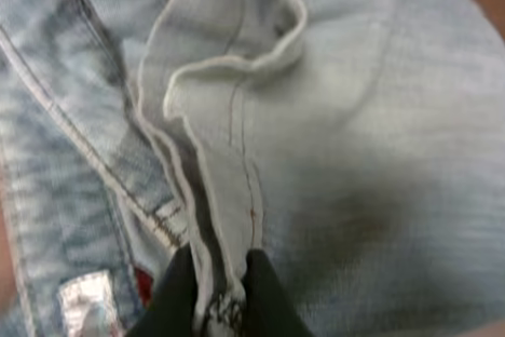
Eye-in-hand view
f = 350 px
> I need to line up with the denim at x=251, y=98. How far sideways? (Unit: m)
My estimate is 0.015 m to the right.
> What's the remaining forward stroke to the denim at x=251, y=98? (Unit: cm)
11.1 cm more.
